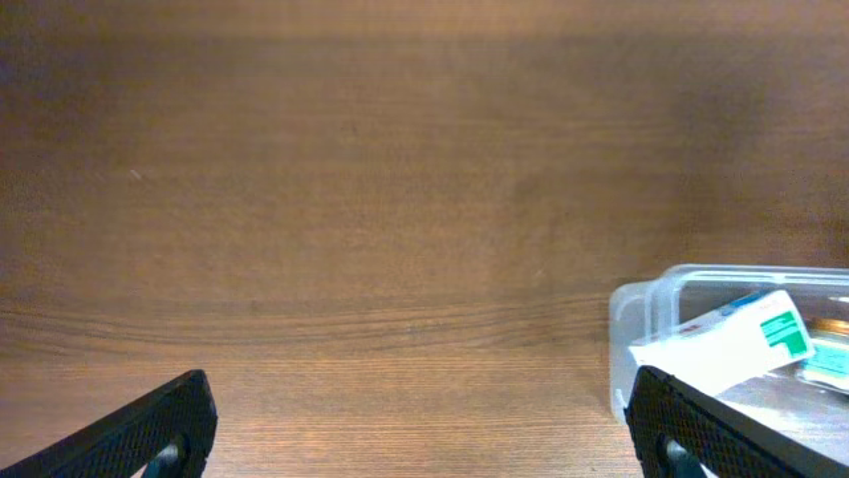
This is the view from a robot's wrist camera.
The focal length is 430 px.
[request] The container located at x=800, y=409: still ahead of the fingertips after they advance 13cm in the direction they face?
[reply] yes
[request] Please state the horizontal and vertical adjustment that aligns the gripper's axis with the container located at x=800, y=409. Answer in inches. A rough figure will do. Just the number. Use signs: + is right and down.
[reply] 12, 8
